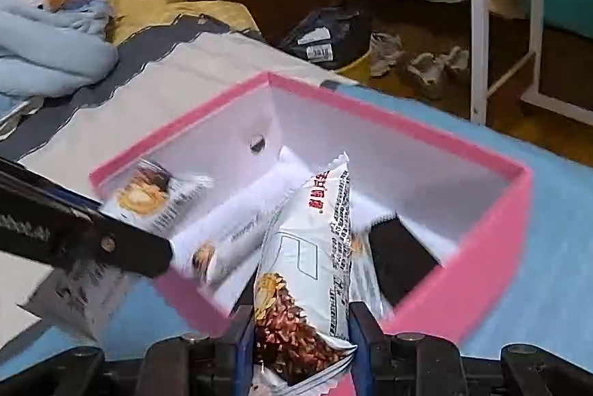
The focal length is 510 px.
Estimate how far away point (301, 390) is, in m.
0.12
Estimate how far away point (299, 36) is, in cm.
114.3
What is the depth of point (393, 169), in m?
0.42
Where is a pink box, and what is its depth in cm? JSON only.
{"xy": [462, 195], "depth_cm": 37.8}
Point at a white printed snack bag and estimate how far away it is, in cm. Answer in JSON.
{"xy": [303, 349], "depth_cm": 12.5}
